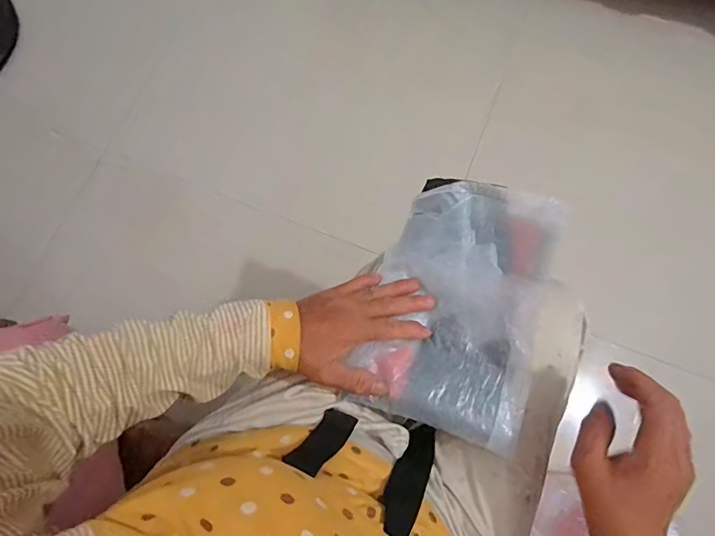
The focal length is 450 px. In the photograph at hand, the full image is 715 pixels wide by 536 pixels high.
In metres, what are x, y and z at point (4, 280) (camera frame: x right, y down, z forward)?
(-0.880, 0.033, 1.111)

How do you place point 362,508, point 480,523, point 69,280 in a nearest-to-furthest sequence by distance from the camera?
1. point 362,508
2. point 480,523
3. point 69,280

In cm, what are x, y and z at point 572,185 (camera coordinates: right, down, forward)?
(67.3, -25.6, 143.6)

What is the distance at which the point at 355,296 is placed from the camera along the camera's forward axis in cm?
45.2

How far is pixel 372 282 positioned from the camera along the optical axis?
1.563 ft

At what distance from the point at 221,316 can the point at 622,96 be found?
4.440 ft

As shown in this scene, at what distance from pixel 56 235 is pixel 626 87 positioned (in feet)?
5.167

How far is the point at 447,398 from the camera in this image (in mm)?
414

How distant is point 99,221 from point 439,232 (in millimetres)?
1036

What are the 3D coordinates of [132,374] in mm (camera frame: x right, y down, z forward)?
(-176, 84, 351)

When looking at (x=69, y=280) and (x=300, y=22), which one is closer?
(x=69, y=280)

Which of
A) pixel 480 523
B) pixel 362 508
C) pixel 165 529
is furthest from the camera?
pixel 480 523

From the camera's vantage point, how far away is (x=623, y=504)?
329mm

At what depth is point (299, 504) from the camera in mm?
276

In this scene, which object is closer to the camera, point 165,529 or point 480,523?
point 165,529

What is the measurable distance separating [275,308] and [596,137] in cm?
131.5

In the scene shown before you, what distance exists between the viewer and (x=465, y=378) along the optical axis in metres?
0.419

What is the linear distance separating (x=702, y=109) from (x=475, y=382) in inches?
49.59

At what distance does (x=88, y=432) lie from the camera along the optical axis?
0.335 m

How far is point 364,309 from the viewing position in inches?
17.33

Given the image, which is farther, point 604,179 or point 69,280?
point 604,179

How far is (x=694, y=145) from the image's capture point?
128.2 centimetres

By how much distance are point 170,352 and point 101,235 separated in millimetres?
986
